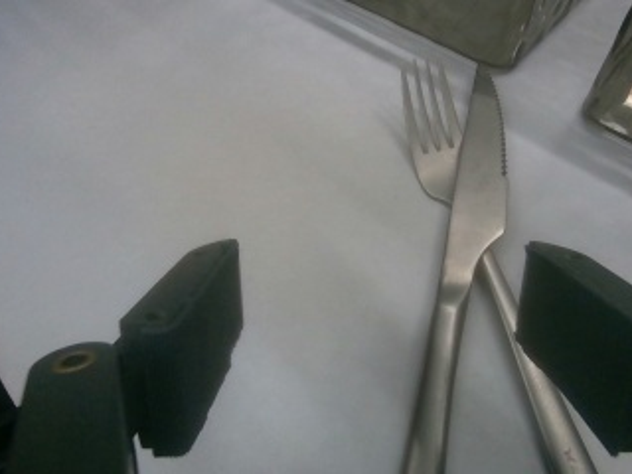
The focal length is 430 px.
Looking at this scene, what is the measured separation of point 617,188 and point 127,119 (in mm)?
230

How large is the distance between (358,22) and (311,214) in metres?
0.126

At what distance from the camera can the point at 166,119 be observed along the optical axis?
22.1 cm

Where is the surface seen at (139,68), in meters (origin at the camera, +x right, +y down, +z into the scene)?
(-0.098, -0.094, 0.243)

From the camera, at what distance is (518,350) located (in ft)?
0.459

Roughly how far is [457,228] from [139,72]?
193 mm

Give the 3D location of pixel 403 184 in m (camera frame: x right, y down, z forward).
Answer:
(0.038, -0.022, 0.182)

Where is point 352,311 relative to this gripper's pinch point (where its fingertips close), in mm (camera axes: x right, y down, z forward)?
(-2, 19, 47)

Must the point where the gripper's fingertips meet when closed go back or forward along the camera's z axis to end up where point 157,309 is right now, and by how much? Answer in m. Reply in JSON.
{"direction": "back", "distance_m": 0.040}

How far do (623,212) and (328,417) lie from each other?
137mm

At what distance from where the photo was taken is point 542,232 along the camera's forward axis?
0.162 meters

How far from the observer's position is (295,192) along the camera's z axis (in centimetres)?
18.8

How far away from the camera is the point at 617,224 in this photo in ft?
0.523

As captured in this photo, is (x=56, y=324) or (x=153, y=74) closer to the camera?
(x=56, y=324)

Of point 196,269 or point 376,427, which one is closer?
point 196,269

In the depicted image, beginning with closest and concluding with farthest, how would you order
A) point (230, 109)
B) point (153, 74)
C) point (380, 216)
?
1. point (380, 216)
2. point (230, 109)
3. point (153, 74)

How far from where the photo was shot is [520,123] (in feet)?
0.620

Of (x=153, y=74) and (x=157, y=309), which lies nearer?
(x=157, y=309)

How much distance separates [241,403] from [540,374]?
0.100 metres

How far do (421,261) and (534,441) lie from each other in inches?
2.76

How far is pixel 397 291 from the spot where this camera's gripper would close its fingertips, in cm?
5.2

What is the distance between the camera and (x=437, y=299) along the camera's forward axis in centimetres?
15.1

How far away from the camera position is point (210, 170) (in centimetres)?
20.0

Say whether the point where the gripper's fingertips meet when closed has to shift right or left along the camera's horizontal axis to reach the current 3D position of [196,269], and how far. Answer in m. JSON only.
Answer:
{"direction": "left", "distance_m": 0.038}

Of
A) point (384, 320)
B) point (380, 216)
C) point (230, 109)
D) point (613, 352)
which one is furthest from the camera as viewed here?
point (230, 109)

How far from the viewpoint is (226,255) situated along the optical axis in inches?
3.56

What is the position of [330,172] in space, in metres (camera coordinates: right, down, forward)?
(0.007, -0.028, 0.190)
